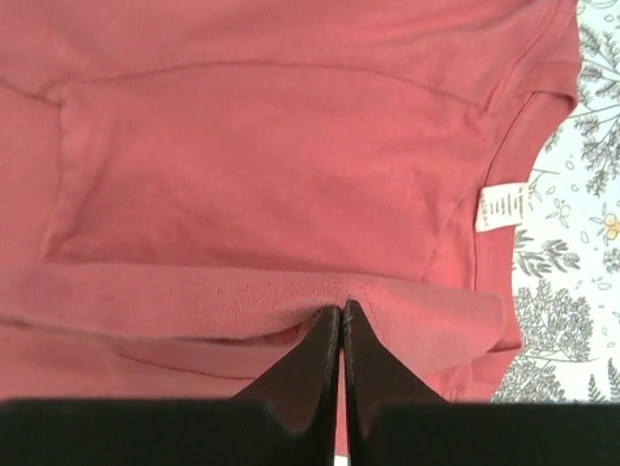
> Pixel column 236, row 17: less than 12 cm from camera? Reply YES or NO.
NO.
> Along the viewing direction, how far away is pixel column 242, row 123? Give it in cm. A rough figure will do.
~27 cm.
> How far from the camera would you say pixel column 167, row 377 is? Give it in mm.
~235 mm.
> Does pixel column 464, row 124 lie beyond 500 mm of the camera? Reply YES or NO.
NO.
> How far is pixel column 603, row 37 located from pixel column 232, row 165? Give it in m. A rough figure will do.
~0.24 m.
